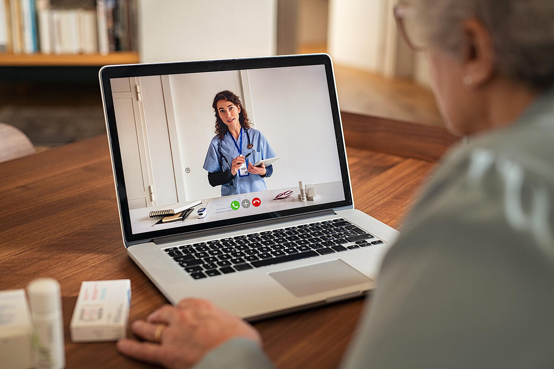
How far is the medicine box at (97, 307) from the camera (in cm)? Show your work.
Endpoints: (100, 280), (100, 341)
Real size ≈ 7.3 cm
Size in pixels = 341 - 280 = 61 px
Focal length ≈ 560 px
Depth = focal length · real size / size in pixels = 560 · 7.3 / 61 = 67.0 cm
